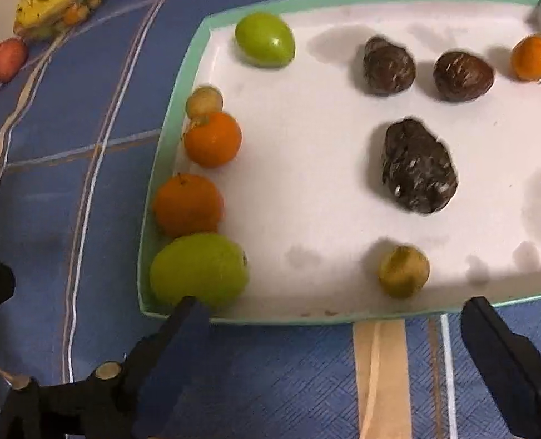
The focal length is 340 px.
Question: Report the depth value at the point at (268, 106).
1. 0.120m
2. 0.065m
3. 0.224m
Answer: 3

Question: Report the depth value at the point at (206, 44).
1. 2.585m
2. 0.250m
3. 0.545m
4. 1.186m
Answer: 2

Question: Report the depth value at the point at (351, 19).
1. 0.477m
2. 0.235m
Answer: 2

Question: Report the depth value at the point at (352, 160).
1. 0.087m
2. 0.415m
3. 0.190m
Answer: 3

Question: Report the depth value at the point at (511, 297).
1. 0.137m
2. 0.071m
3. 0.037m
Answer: 1

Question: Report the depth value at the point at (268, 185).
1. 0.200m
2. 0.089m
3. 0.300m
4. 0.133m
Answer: 1

